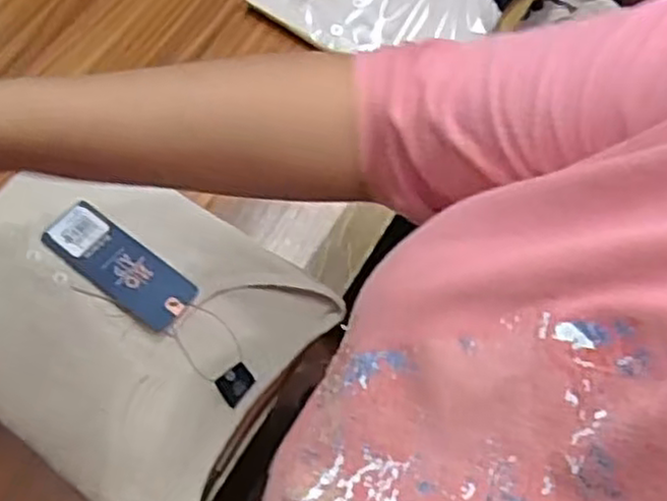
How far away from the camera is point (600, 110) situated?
265 mm

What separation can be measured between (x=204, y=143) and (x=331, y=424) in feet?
0.461

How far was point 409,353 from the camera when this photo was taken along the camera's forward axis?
0.876 ft

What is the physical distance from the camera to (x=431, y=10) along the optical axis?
0.670m

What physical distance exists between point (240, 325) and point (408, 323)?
0.278m

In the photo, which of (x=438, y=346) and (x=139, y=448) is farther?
(x=139, y=448)

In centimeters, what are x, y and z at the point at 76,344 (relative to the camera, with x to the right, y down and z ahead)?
(-18.0, 6.7, 50.5)

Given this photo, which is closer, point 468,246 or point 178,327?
point 468,246

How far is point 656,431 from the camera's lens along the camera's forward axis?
0.191 m

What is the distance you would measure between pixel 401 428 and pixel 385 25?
47.5cm

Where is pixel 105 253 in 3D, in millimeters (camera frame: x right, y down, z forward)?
(-170, 2, 532)

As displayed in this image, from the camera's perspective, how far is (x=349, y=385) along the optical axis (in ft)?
0.925

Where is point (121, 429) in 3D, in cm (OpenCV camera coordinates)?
(-14.3, 12.0, 49.3)

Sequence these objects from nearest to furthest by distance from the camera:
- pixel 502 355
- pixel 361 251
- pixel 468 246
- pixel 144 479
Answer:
pixel 502 355
pixel 468 246
pixel 144 479
pixel 361 251

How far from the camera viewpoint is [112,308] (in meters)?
0.518

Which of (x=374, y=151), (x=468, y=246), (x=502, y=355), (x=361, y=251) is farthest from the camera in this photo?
(x=361, y=251)

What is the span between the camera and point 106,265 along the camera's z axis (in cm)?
52.7

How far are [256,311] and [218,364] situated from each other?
0.050 meters

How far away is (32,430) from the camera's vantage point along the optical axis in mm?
478

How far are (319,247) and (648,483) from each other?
41.9 cm

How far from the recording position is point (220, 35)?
0.679m

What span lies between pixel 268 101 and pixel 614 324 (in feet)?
0.615

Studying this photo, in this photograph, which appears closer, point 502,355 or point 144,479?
point 502,355
